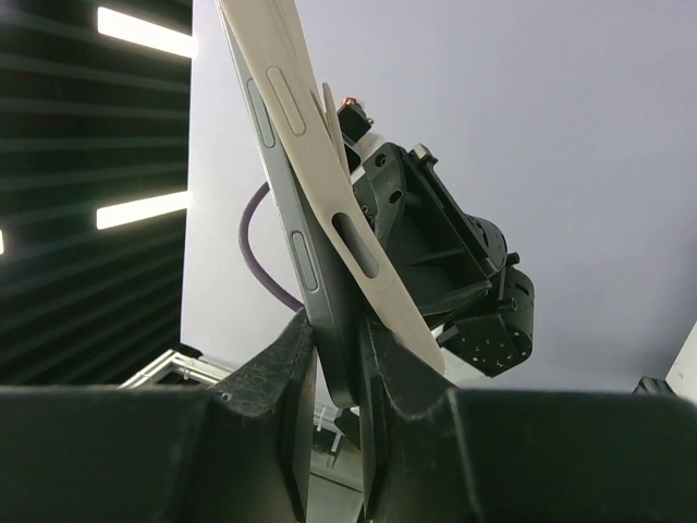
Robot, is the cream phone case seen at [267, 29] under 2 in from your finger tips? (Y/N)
N
